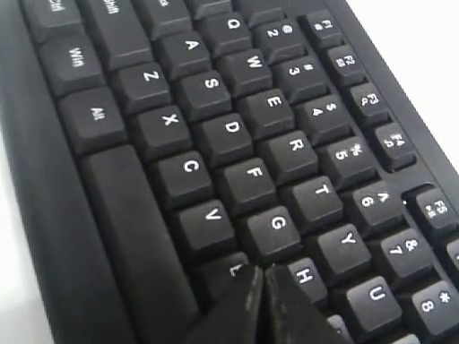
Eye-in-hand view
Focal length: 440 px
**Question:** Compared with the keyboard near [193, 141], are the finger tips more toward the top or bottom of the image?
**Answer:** bottom

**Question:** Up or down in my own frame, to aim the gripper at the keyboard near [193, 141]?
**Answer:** up

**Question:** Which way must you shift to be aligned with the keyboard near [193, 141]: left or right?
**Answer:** left

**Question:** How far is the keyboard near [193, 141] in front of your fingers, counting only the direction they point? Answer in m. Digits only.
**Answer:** 0.048

